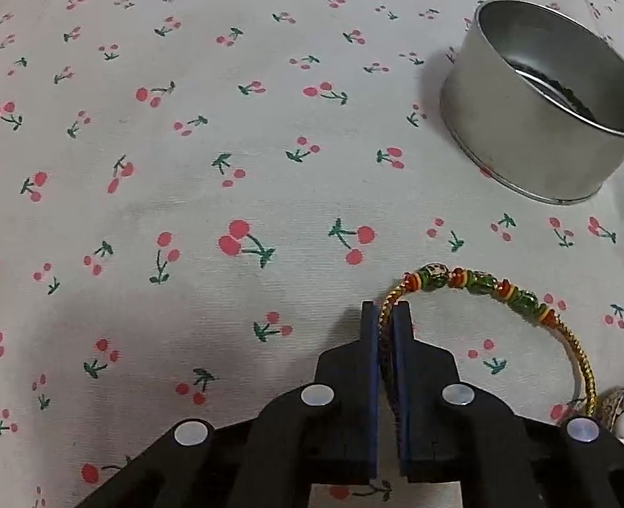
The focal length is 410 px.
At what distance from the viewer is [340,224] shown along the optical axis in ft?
0.461

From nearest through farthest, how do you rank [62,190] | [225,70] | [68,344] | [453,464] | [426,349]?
1. [453,464]
2. [426,349]
3. [68,344]
4. [62,190]
5. [225,70]

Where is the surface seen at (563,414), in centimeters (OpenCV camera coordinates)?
(8.5, 6.0, 11.6)

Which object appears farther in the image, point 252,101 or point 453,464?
point 252,101

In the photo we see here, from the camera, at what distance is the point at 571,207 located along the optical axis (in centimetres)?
16.1

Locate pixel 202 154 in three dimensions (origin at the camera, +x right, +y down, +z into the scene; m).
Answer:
(-0.043, -0.037, 0.149)

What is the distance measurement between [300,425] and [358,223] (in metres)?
0.083

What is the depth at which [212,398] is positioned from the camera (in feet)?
0.383

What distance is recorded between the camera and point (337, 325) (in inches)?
5.00

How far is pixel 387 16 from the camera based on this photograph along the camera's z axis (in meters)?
0.205

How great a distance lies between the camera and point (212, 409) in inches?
4.55

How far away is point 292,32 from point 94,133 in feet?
0.352

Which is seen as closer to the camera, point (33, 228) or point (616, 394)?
point (616, 394)

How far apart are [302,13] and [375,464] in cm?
20.7

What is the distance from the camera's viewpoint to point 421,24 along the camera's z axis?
20.7cm

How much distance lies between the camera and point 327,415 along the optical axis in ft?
0.256

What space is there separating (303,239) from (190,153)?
5.7cm

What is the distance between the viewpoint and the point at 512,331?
12.7 centimetres

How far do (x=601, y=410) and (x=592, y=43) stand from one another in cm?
18.6

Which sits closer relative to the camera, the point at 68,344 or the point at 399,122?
the point at 68,344

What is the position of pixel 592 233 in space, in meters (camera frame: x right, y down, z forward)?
(0.128, -0.007, 0.154)

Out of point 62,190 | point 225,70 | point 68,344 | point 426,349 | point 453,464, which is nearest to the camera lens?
point 453,464

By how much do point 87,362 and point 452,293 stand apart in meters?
0.126
